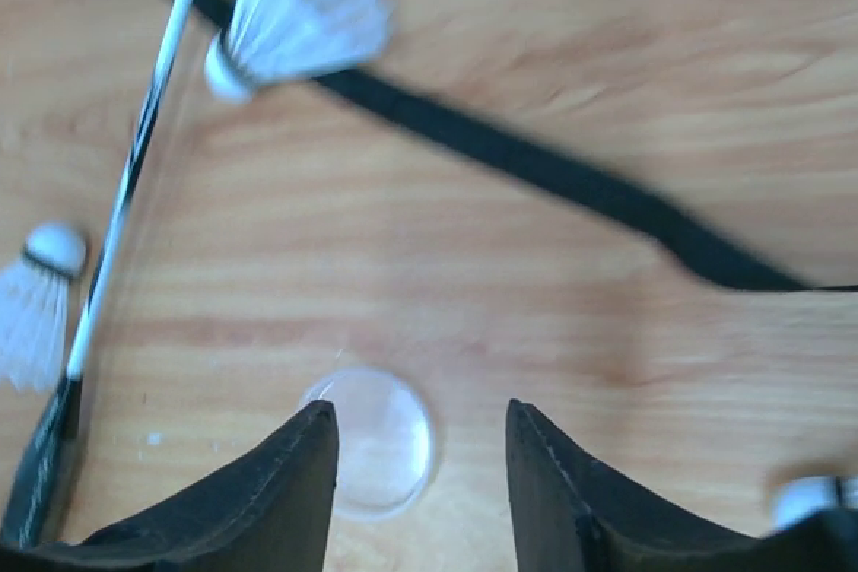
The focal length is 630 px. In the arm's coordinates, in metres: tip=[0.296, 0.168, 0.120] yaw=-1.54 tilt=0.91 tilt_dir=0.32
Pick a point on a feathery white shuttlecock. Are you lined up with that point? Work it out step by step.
Feathery white shuttlecock: at (0, 329)
Going straight down, the gripper lands at: (504, 377)
Error right in the picture ≈ -0.230 m
Error up in the picture ≈ 0.021 m
Picture right, in the arm's axes = (cos(yaw), sin(yaw)) = (cos(-1.54), sin(-1.54)) = (0.031, -1.000)
Picture up, in the arm's axes = (-sin(yaw), cos(yaw)) = (1.000, 0.031)
Move = error right * picture right + error up * picture up = -0.230 * (0.031, -1.000) + 0.021 * (1.000, 0.031) = (0.014, 0.231) m
Target = tip + move = (0.296, 0.168) + (0.014, 0.231) = (0.310, 0.399) m
Distance to move = sqrt(0.014^2 + 0.231^2) = 0.231 m
Lined up (within 0.02 m)? 0.231 >= 0.02, so no
